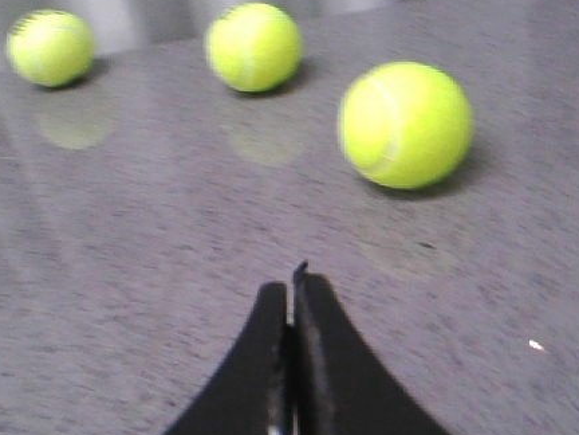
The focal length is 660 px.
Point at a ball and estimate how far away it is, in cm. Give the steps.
Position in the image: (404, 118)
Endpoints: (338, 125), (472, 125)
Size in pixels = 472 - 338 = 134 px
Real size: about 6.8 cm
Depth = focal length * real size / size in pixels = 660 * 6.8 / 134 = 33.5 cm
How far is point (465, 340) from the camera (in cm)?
25.7
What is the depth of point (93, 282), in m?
0.332
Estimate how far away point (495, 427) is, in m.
0.223
